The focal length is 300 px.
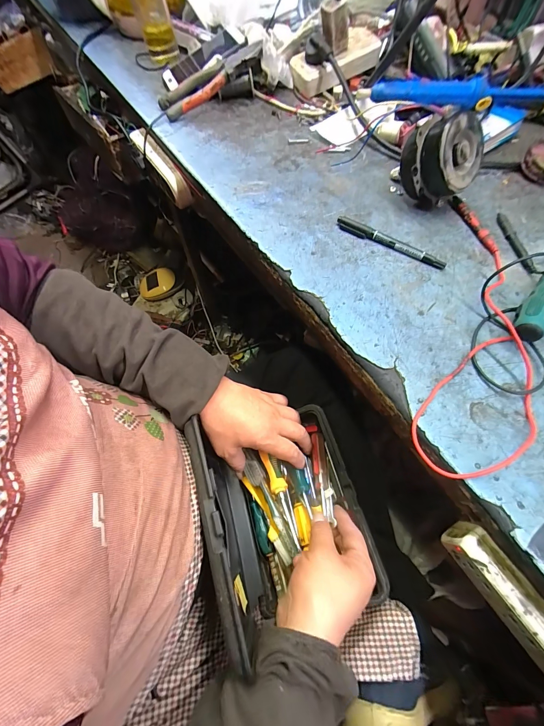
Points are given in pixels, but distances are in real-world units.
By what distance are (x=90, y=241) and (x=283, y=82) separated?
1359 millimetres

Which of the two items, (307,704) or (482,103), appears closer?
(307,704)

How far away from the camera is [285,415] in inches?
15.55

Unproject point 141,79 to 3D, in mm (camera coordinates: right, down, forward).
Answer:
(-251, -544, 568)

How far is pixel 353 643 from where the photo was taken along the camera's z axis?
335 mm

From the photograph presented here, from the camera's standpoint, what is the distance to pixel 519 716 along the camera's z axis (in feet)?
2.564

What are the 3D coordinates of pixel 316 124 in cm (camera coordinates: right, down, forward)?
(7.1, -38.3, 47.6)

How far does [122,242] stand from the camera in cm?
141.4

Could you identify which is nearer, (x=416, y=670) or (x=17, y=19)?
(x=416, y=670)

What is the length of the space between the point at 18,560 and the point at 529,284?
49.4cm

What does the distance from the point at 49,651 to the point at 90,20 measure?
3.481 feet

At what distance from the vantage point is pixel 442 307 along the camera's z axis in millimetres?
319

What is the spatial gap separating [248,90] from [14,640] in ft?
2.385

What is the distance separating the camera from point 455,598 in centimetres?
61.6

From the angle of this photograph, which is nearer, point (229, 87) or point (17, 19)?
point (229, 87)

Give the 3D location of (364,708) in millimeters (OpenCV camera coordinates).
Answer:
(100, 371, 319)

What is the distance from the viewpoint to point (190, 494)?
1.008ft

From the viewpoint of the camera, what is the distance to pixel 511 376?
0.282 m

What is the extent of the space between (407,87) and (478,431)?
1.569 feet

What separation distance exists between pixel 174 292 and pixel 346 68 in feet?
2.986

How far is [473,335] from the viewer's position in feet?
0.994

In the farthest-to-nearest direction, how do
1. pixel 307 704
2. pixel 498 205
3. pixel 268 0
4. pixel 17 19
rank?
pixel 17 19
pixel 268 0
pixel 498 205
pixel 307 704

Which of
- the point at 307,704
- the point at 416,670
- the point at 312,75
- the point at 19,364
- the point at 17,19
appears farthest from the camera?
the point at 17,19
